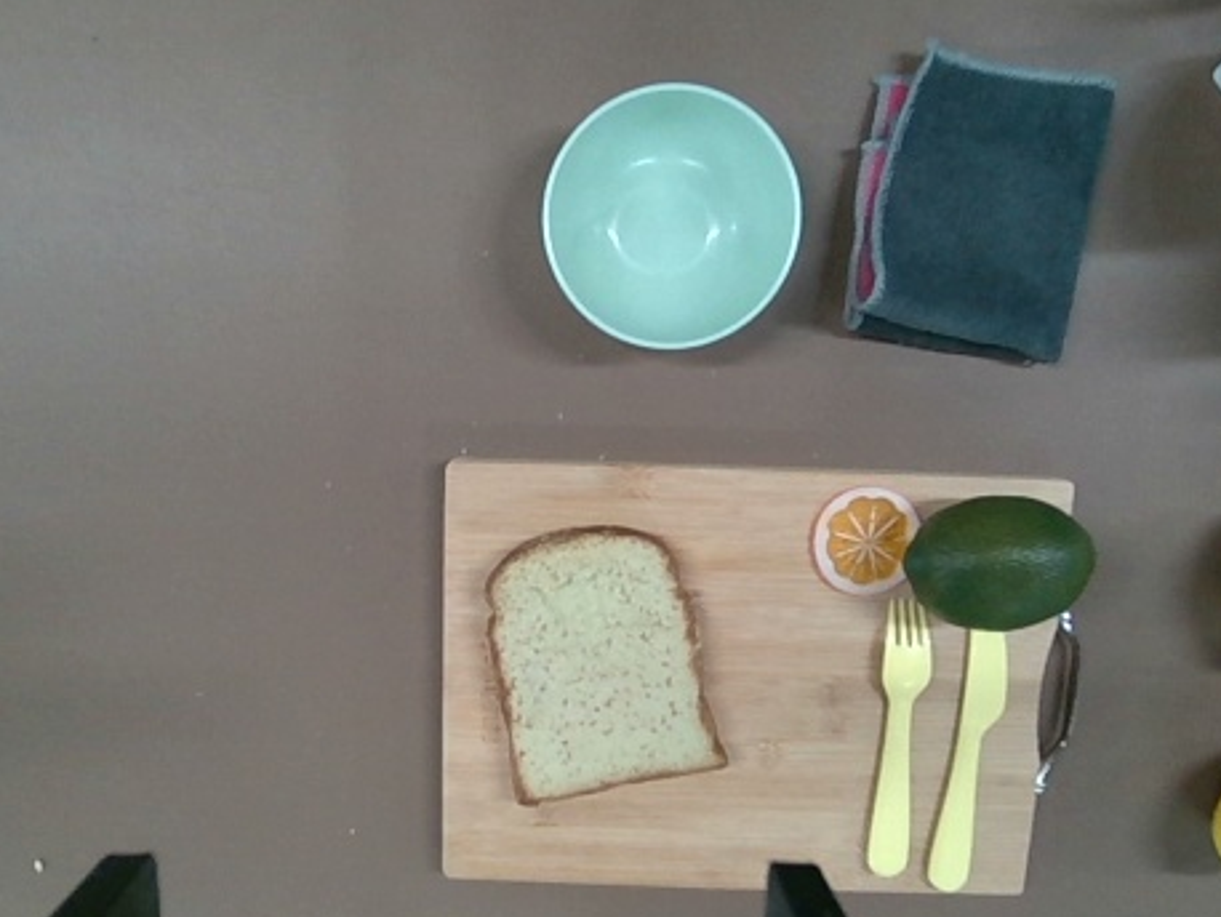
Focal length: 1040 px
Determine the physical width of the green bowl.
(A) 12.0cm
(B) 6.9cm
(A)
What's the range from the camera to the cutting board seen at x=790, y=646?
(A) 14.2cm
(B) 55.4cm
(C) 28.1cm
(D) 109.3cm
(B)
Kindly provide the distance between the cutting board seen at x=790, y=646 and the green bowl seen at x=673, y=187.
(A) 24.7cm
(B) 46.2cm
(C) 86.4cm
(A)
